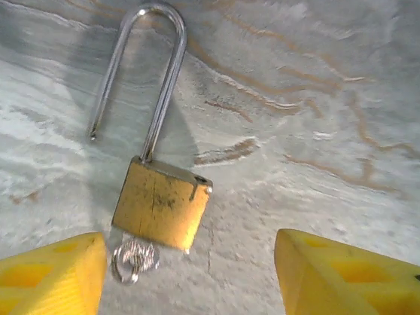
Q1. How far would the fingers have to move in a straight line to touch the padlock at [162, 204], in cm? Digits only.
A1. 1.6

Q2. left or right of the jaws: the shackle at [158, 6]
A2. left

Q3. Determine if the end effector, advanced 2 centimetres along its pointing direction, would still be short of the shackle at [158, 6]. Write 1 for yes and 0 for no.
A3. 1

